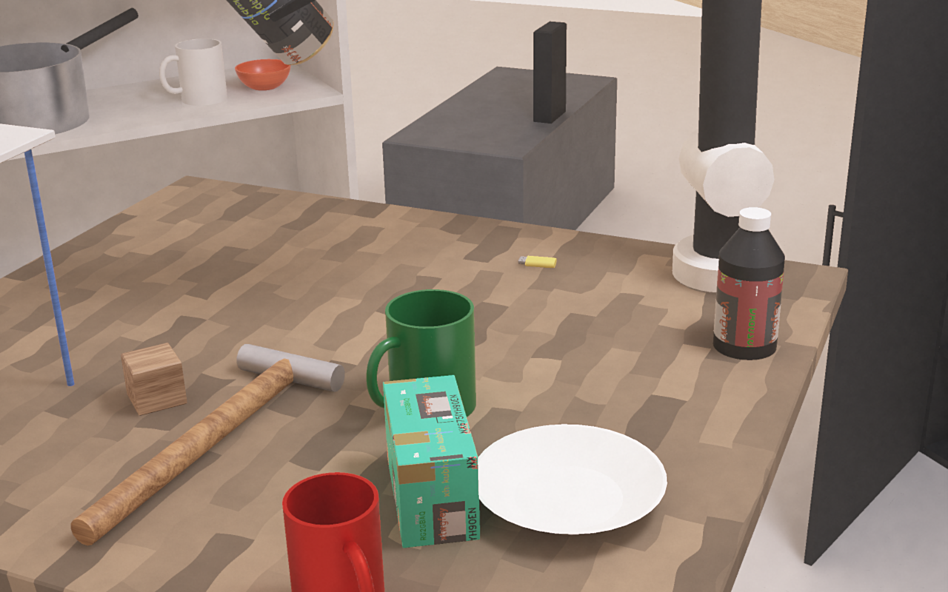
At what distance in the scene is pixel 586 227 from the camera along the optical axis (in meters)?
3.39

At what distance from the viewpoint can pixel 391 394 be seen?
1059 mm

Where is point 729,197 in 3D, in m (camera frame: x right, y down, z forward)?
(0.276, -0.107, 1.356)

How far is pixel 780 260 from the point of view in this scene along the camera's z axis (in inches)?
48.40

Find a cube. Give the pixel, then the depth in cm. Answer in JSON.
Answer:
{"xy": [154, 379], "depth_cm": 118.2}

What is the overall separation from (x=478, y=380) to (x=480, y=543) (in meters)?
0.26

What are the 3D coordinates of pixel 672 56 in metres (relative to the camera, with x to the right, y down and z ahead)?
(0.783, -0.946, 4.954)

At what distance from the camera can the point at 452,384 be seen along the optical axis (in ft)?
3.52

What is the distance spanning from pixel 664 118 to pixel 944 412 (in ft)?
6.82

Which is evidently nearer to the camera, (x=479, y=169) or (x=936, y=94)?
(x=936, y=94)

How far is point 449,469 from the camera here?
970mm

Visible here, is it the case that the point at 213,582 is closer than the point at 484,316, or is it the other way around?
the point at 213,582

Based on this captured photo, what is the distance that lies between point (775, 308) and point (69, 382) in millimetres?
706

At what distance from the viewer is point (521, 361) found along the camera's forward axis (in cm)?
127.1

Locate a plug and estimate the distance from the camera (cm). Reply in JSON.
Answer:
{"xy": [538, 261], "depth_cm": 147.6}

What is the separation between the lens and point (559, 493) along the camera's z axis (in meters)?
1.05

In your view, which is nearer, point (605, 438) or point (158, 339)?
point (605, 438)

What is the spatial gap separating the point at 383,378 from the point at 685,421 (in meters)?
0.30

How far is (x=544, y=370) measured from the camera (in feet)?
4.11
